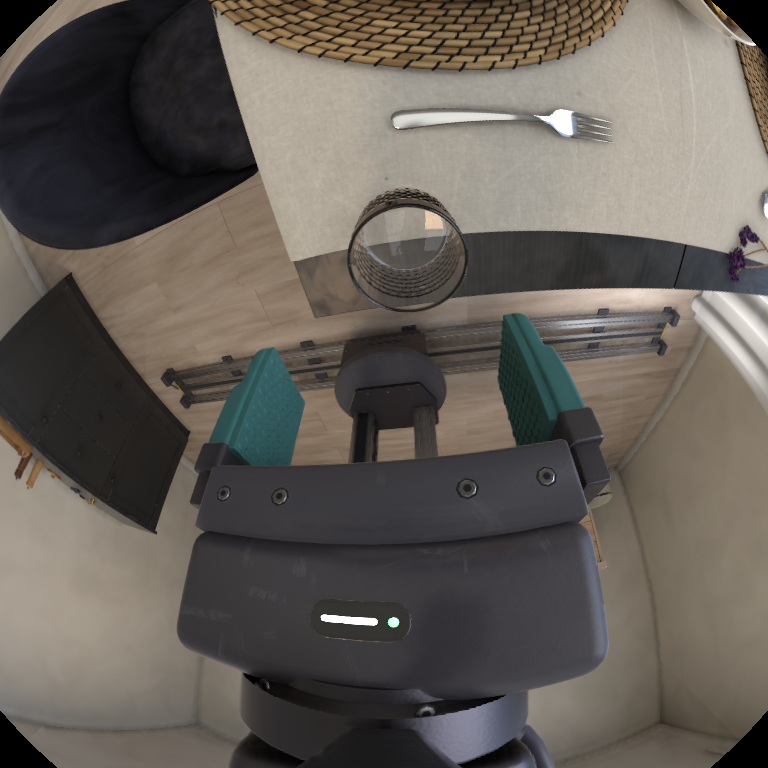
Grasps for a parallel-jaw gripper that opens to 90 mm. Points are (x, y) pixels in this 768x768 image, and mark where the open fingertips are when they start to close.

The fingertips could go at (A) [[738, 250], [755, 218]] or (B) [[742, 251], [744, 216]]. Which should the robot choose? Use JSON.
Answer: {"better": "B", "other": "blocked"}

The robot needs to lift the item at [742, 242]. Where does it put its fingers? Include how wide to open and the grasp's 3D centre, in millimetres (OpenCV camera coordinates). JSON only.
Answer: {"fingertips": [[740, 221], [752, 246]], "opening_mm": 62, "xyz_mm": [487, -201, 151]}

